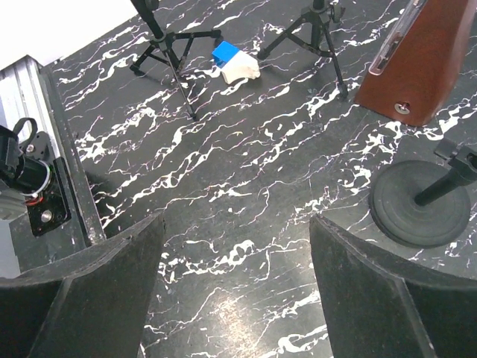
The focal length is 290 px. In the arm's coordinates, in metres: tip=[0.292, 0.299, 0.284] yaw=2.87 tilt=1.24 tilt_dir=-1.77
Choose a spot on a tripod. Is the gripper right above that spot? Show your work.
Tripod: pixel (318, 14)
Going straight down, the gripper lands at: (278, 266)
Gap right in the picture ~ 0.079 m
Gap up in the picture ~ 0.314 m
Picture right, in the arm's axes = (cos(yaw), sin(yaw)) = (cos(2.87), sin(2.87)) = (-0.963, 0.268)
Picture up, in the arm's axes = (-sin(yaw), cos(yaw)) = (-0.268, -0.963)
Move = gap right * picture right + gap up * picture up = 0.079 * (-0.963, 0.268) + 0.314 * (-0.268, -0.963) = (-0.160, -0.281) m
Goal = tip + move = (0.292, 0.299) + (-0.160, -0.281) = (0.132, 0.018) m
Length of the move = sqrt((-0.160)**2 + (-0.281)**2) = 0.323 m
Lined up (within 0.02 m)? 0.323 >= 0.02, so no
